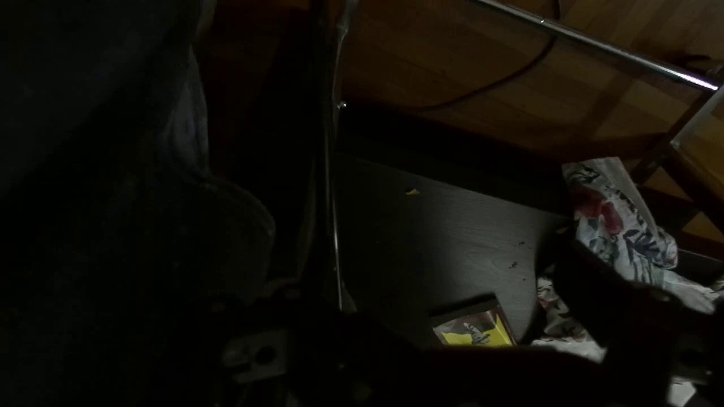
Question: Which is nearer in depth, the yellow book seen at (x=475, y=333) or point (x=353, y=209)?
Answer: point (x=353, y=209)

Question: Which is nearer in depth, point (x=569, y=56) or point (x=539, y=276)?
Answer: point (x=539, y=276)

Question: Which is nearer in depth, point (x=364, y=83) or point (x=671, y=248)?
Answer: point (x=671, y=248)

Question: Which is nearer in depth, point (x=667, y=37) or point (x=663, y=260)?
Answer: point (x=663, y=260)

